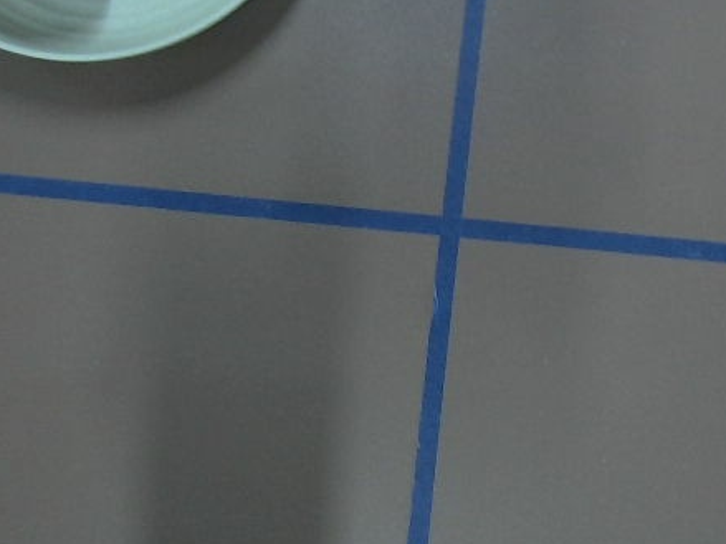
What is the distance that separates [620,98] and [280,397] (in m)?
0.233

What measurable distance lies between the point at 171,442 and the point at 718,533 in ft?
0.907

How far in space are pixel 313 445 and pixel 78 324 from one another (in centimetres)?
13.4

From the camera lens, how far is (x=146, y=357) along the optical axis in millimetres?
394

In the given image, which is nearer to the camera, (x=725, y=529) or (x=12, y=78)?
(x=725, y=529)

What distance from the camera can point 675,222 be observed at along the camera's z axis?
38.2cm

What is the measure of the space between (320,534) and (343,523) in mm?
13

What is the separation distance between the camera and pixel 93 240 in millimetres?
398

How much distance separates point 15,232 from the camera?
40.0cm

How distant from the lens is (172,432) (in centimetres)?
39.1

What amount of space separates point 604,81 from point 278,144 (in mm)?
172

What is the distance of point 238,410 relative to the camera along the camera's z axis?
1.279ft

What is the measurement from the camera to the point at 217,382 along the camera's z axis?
1.283 ft

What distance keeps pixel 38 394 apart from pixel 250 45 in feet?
0.681

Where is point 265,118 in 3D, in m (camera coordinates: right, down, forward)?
(-0.050, -0.080, 0.396)

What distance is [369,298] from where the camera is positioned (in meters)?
0.389

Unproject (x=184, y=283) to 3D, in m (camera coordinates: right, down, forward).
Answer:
(-0.090, 0.006, 0.394)

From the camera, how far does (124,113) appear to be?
400 mm

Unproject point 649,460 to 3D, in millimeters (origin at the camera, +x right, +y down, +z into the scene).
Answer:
(143, 94, 377)

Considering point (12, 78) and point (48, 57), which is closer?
point (48, 57)
